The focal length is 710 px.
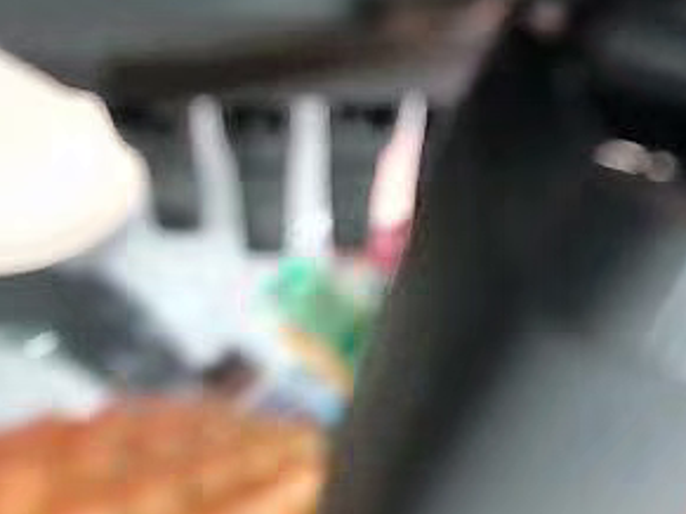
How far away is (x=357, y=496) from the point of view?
0.075 m

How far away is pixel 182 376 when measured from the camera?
2.033 feet

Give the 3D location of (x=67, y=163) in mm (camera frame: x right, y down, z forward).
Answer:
(-145, -48, 377)

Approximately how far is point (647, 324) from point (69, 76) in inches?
2.48

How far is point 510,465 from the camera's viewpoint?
6.1 cm

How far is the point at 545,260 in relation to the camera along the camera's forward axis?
5.3cm

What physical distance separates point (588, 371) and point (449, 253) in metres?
0.015

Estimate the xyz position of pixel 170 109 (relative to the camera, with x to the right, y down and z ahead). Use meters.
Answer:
(-0.028, -0.023, 0.117)

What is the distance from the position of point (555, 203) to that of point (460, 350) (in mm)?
14

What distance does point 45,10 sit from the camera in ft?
0.212

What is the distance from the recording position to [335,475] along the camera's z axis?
8.0 cm

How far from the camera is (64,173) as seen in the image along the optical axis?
379mm

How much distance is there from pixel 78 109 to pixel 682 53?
355 millimetres

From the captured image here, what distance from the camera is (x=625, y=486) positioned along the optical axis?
6.0cm

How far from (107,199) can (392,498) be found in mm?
364

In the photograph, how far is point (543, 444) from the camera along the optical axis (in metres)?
0.059

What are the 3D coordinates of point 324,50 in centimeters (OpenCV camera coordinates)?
(-0.2, -1.9, 7.0)
